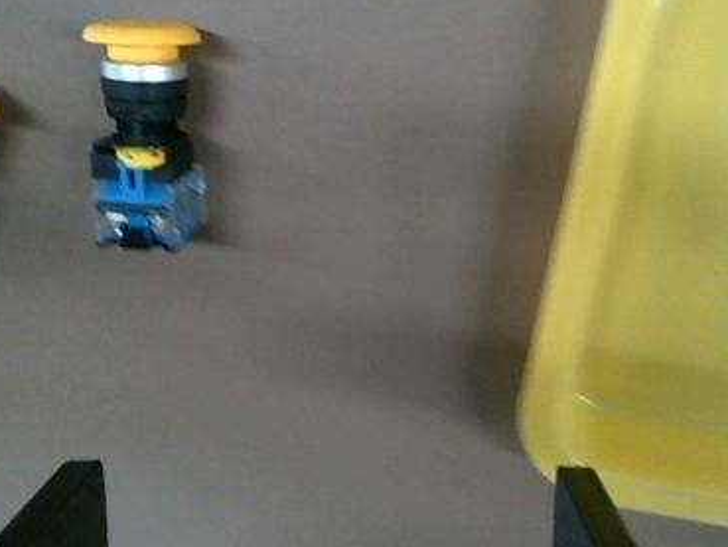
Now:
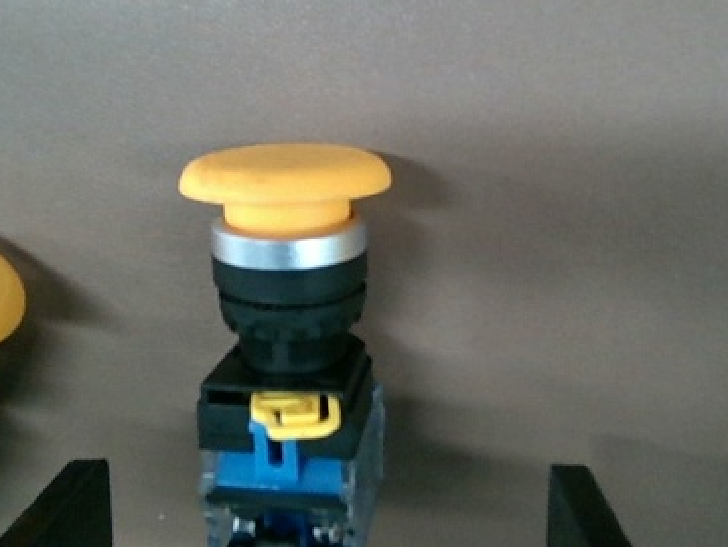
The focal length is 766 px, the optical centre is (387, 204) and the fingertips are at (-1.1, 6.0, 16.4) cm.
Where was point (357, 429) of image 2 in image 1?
[177, 171]
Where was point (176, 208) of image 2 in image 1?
[84, 56]
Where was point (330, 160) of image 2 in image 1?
[168, 25]
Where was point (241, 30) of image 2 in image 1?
out of view
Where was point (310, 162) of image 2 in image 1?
[156, 25]
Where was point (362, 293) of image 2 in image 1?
[183, 100]
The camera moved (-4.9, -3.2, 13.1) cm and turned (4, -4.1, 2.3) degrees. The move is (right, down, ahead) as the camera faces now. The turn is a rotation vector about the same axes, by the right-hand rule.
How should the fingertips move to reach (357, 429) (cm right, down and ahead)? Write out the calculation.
Match in image 1: (177, 171)
Lens distortion: small
Without the rotation = (177, 171) rotated by (-4, 4.1, -2.3) degrees = (235, 232)
Disparity in y = 232 − 429 = -197 px
Pixels from centre = 232 − 204 = 28 px
Depth = (focal length × move down − pixels from centre × move ahead) / disparity = (766 × (-3.2) − 28 × 13.1) / (-197) = (-2451.2 − 366.8) / (-197) = -2818 / (-197) = 14.3 cm
Right of the camera = (x − centre x) × depth / focal length = (357 − 387) × 14.3 / 766 = -0.6 cm
Down from the camera = (y − centre y) × depth / focal length = (429 − 204) × 14.3 / 766 = 4.2 cm
From the fingertips = (right, down, depth) − fingertips = (-0.6, 4.2, 14.3) − (-1.1, 6.0, 16.4) = (0.5, -1.8, -2.1) cm
Between the fingers? no
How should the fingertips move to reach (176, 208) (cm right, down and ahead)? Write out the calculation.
Match in image 1: (84, 56)
Lens distortion: small
Without the rotation = (84, 56) rotated by (-4, 4.1, -2.3) degrees = (144, 125)
Disparity in y = 125 − 208 = -83 px
Pixels from centre = 125 − 204 = -79 px
Depth = (focal length × move down − pixels from centre × move ahead) / disparity = (766 × (-3.2) − (-79) × 13.1) / (-83) = (-2451.2 − (-1034.9)) / (-83) = -1416.3 / (-83) = 17.1 cm
Right of the camera = (x − centre x) × depth / focal length = (176 − 387) × 17.1 / 766 = -4.7 cm
Down from the camera = (y − centre y) × depth / focal length = (208 − 204) × 17.1 / 766 = 0.1 cm
From the fingertips = (right, down, depth) − fingertips = (-4.7, 0.1, 17.1) − (-1.1, 6.0, 16.4) = (-3.6, -5.9, 0.7) cm
Between the fingers? no
